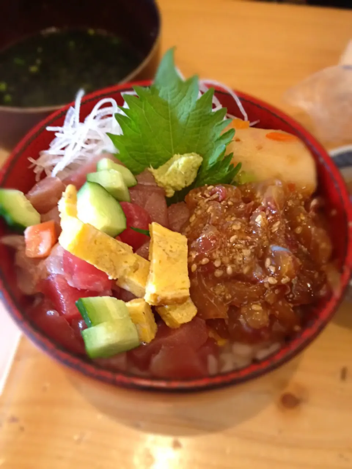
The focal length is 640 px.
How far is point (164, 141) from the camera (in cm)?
26.9
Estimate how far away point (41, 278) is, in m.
0.240
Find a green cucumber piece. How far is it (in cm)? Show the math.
Pixel: (110, 338)
Edge pixels: (84, 344), (136, 331)
Size in pixels = sqrt((136 - 84)^2 + (344 - 331)^2) = 54 px
True size: about 1.8 cm
Distance from the camera = focal length * true size / size in pixels = 640 * 1.8 / 54 = 21.3 cm
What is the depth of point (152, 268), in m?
0.228
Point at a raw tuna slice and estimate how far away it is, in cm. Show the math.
Pixel: (171, 340)
Edge pixels: (131, 358), (205, 327)
Size in pixels = sqrt((205 - 131)^2 + (358 - 327)^2) = 80 px
True size: about 2.9 cm
Distance from the camera = focal length * true size / size in pixels = 640 * 2.9 / 80 = 23.2 cm
